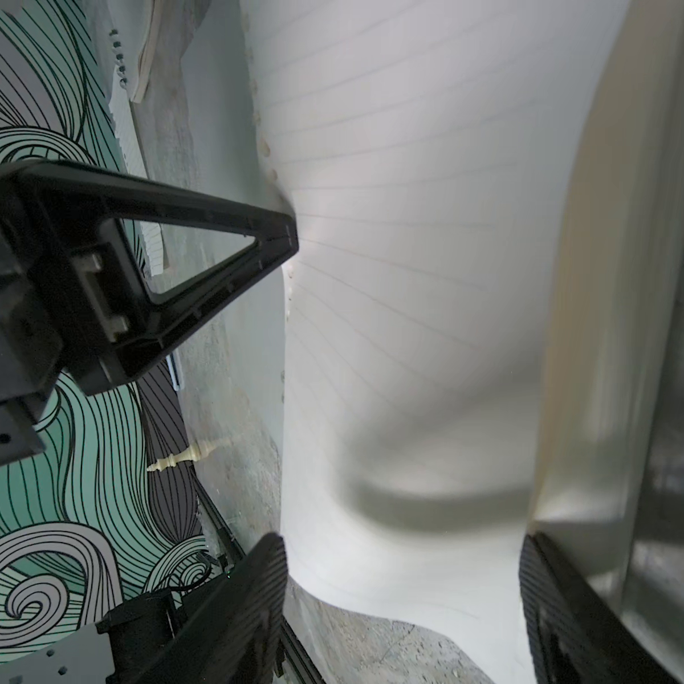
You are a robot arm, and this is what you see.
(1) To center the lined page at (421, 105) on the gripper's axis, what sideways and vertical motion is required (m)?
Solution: Move 0.005 metres right and 0.093 metres up.
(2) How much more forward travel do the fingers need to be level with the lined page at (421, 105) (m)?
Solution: That'd be 0.040 metres.
